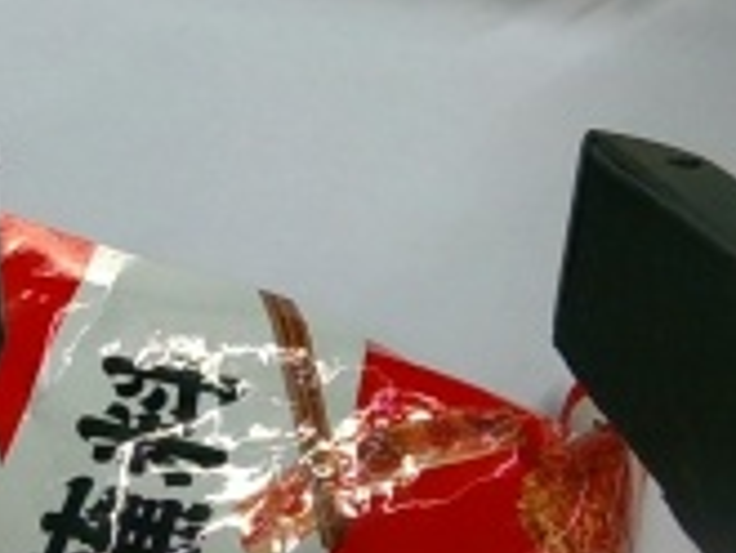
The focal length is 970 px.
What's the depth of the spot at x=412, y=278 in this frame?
21.6 centimetres.
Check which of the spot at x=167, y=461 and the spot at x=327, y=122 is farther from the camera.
The spot at x=327, y=122.
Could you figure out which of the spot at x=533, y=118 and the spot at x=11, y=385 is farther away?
The spot at x=533, y=118.
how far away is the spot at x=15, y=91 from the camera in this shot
22.0 centimetres.
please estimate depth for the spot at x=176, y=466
16.6 centimetres.
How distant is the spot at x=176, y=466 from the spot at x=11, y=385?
3.4 centimetres.
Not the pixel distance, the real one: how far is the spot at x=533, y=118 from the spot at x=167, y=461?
14.1 centimetres.
